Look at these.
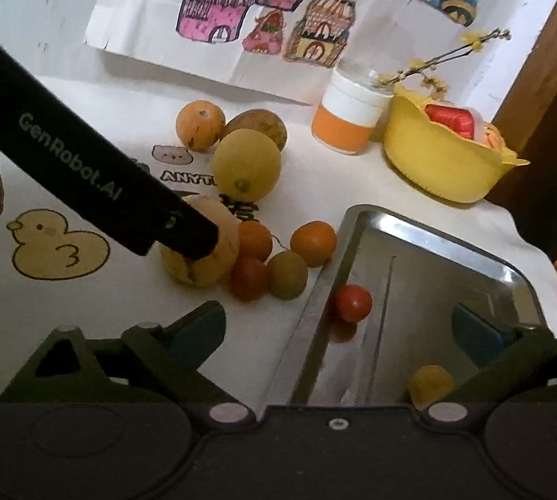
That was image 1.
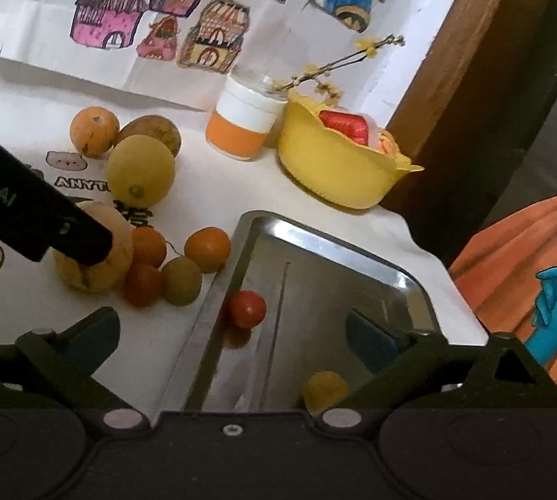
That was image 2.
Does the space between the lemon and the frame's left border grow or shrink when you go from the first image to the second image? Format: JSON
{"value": "shrink"}
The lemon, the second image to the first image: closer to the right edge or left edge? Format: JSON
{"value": "right edge"}
